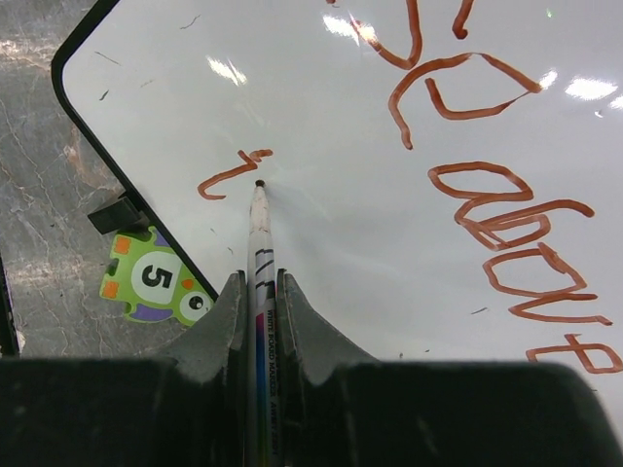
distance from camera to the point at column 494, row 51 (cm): 13.6
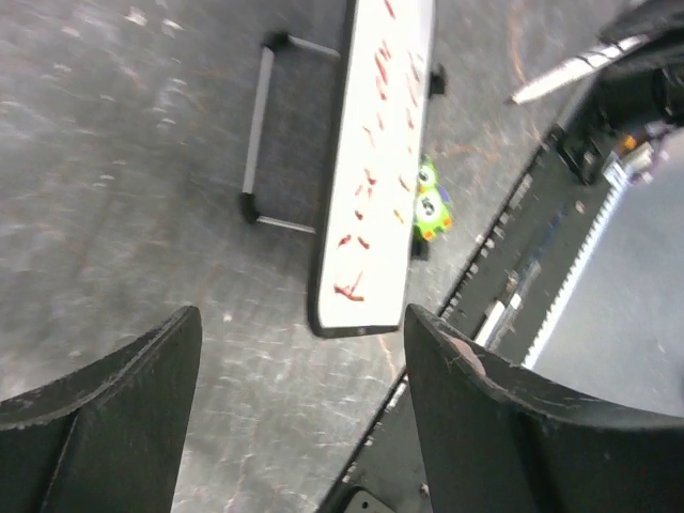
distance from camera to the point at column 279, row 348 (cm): 36.5
